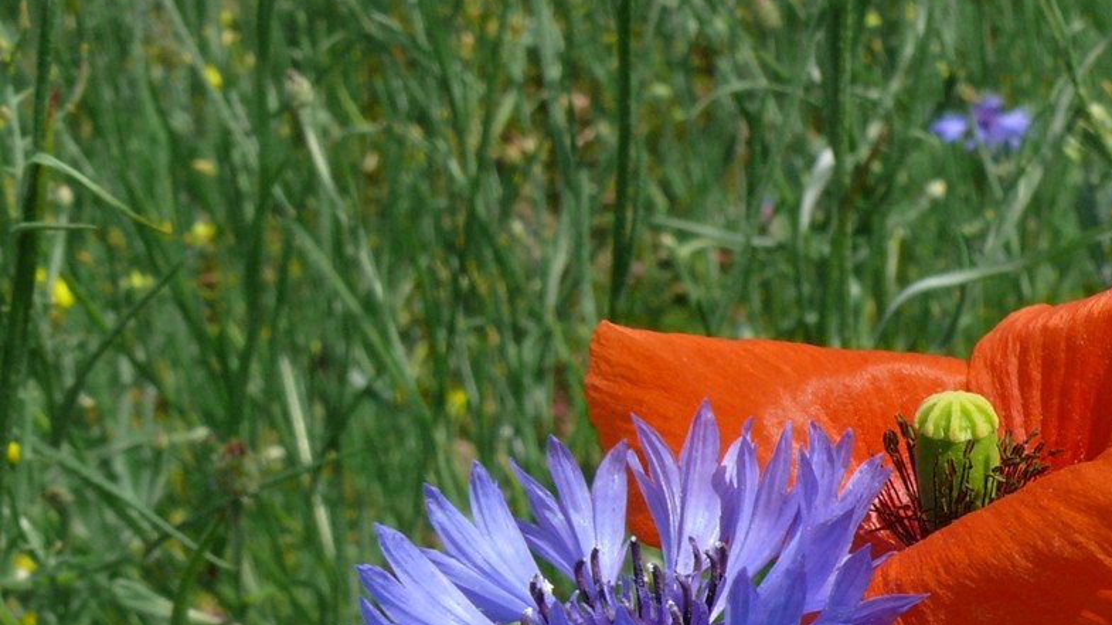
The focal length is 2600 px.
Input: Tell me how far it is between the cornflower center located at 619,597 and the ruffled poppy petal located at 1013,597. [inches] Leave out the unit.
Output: 1.6
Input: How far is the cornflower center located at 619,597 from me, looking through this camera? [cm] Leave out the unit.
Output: 24.3
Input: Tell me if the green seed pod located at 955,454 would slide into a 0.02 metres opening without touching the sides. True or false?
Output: True.
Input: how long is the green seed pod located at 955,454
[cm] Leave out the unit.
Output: 1.2
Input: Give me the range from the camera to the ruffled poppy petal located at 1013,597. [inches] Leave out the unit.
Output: 8.9
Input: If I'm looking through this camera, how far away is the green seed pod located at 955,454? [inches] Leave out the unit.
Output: 9.6
